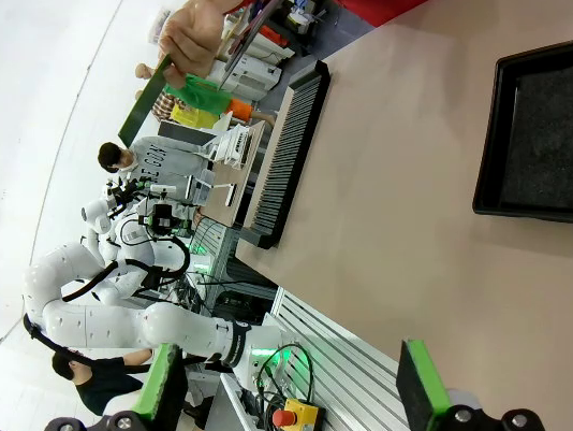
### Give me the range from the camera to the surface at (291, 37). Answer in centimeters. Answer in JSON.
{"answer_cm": 359.2}

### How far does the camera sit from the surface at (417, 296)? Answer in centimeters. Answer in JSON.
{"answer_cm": 44.6}

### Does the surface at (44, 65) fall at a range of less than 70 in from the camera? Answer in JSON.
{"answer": false}

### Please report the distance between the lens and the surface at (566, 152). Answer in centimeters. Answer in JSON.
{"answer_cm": 29.6}

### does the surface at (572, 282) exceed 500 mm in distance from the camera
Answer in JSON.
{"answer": false}

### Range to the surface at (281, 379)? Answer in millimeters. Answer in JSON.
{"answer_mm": 970}

